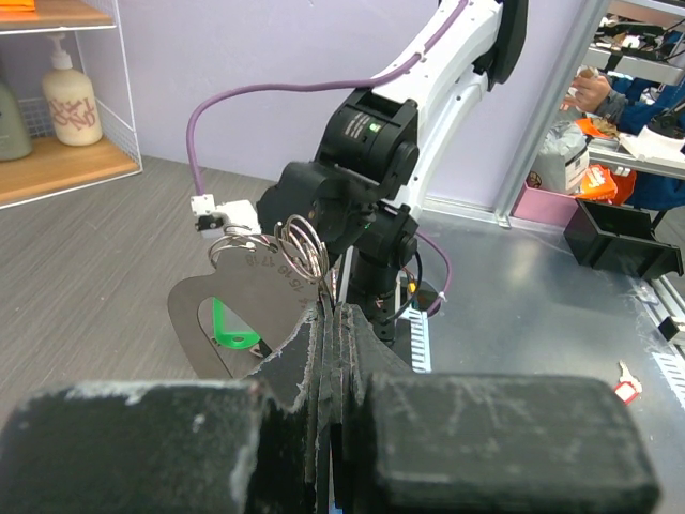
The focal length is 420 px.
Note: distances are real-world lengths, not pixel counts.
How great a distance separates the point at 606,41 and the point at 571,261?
0.404 meters

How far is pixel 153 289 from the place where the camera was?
21.89 inches

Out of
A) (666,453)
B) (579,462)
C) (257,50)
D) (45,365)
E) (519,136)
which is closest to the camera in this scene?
(579,462)

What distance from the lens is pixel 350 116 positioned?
0.368 meters

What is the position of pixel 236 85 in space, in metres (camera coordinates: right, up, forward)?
(-0.191, 0.310, 0.744)

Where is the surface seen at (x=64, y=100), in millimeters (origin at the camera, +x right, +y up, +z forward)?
(-485, 277, 723)

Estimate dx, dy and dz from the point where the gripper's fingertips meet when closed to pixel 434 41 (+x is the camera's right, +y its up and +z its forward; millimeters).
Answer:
(91, 229, 255)

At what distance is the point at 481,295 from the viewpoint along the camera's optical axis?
653mm

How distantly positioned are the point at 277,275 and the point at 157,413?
116 mm

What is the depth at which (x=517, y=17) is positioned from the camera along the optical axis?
1.448ft

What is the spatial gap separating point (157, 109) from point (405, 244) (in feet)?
1.861

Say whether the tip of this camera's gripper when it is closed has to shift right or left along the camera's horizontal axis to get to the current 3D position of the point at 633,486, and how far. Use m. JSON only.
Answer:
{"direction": "right", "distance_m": 0.024}

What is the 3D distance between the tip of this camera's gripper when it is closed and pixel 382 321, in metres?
0.417

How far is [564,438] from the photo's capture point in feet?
0.105

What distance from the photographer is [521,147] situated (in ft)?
2.511

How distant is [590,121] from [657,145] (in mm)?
284

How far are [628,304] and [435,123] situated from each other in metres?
0.476

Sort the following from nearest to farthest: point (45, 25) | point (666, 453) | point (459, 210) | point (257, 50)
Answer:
point (666, 453)
point (45, 25)
point (257, 50)
point (459, 210)

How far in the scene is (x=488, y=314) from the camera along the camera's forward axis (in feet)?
2.036

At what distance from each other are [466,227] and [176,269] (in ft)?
1.696

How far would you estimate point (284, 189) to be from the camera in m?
0.320

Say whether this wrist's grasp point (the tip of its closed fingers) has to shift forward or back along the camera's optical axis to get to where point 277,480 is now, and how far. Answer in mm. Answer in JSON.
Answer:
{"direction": "back", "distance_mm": 109}

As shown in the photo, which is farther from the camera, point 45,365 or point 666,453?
point 666,453

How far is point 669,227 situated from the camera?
8.905ft

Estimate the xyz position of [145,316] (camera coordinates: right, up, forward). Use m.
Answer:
(-0.247, -0.071, 0.519)

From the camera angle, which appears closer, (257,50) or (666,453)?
(666,453)

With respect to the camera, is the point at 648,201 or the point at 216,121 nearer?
the point at 216,121
